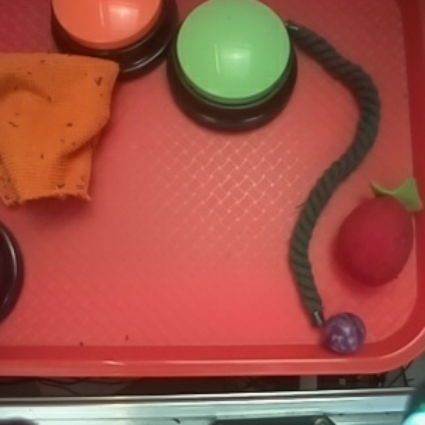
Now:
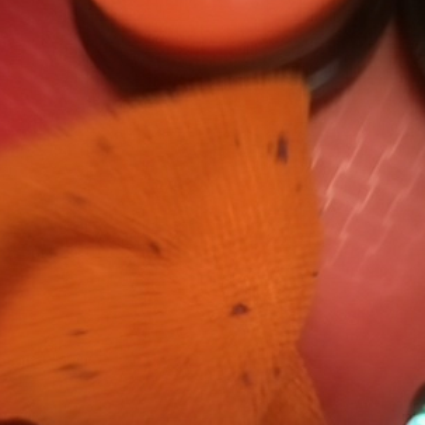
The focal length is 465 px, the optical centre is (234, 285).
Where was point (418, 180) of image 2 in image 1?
[166, 112]
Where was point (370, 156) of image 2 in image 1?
[152, 99]
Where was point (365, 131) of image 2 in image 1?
[153, 90]
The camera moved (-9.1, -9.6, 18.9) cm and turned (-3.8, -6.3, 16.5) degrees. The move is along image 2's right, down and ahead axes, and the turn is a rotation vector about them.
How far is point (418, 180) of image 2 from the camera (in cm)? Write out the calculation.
Match in image 1: (166, 112)
Lens distortion: small
With the camera's turn undone = (166, 112) rotated by (3.8, 6.3, -16.5) degrees = (165, 99)
Parallax in x = 165 - 418 = -253 px
Pixels from centre = 165 - 234 = -69 px
Depth = (focal length * move right - pixels from centre * move ahead) / parallax = (465 * (-9.1) - (-69) * 18.9) / (-253) = (-4231.5 - (-1304.1)) / (-253) = -2927.4 / (-253) = 11.6 cm
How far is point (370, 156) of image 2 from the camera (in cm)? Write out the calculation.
Match in image 1: (152, 99)
Lens distortion: small
With the camera's turn undone = (152, 99) rotated by (3.8, 6.3, -16.5) degrees = (148, 91)
Parallax in x = 148 - 370 = -222 px
Pixels from centre = 148 - 234 = -86 px
Depth = (focal length * move right - pixels from centre * move ahead) / parallax = (465 * (-9.1) - (-86) * 18.9) / (-222) = (-4231.5 - (-1625.4)) / (-222) = -2606.1 / (-222) = 11.7 cm
